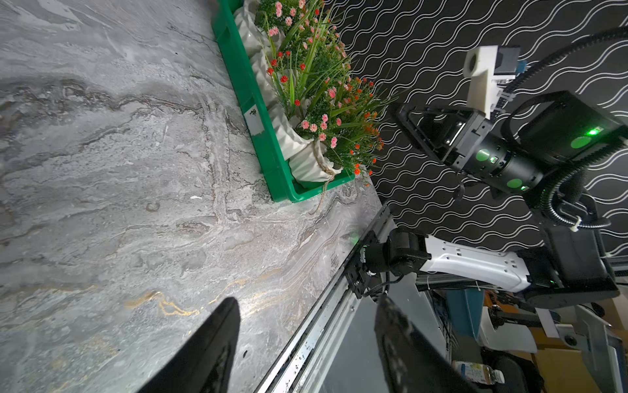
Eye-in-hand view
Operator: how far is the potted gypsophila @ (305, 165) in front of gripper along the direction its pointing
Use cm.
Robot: 30.6 cm forward.
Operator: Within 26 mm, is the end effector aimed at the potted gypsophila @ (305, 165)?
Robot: no
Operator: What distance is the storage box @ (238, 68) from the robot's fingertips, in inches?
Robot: approx 15.8 in
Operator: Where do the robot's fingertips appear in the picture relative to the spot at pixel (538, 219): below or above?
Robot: Below.
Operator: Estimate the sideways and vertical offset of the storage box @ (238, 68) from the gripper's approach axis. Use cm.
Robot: 12.5 cm left and 8.6 cm up.
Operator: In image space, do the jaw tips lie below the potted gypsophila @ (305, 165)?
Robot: Yes.
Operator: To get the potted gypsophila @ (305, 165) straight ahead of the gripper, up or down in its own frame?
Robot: Down.
